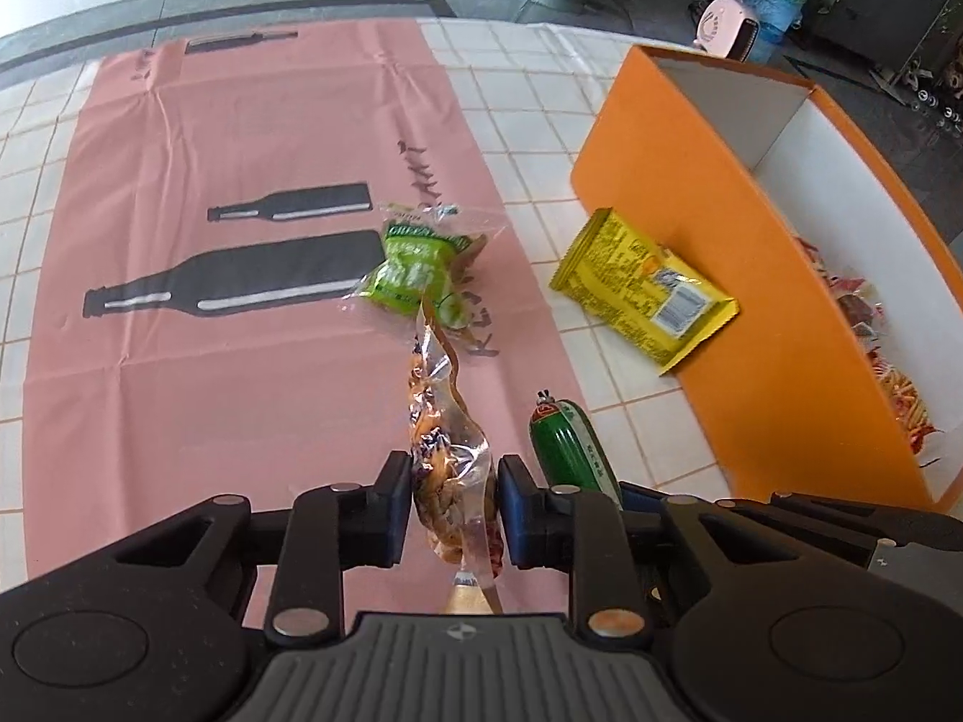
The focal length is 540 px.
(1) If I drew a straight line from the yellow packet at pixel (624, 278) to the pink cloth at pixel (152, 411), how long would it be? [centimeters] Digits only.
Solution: 24.0
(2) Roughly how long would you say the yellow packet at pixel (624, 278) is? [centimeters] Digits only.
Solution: 8.6
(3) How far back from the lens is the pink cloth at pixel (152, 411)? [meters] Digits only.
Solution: 0.221
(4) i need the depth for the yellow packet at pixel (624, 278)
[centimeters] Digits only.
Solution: 26.4
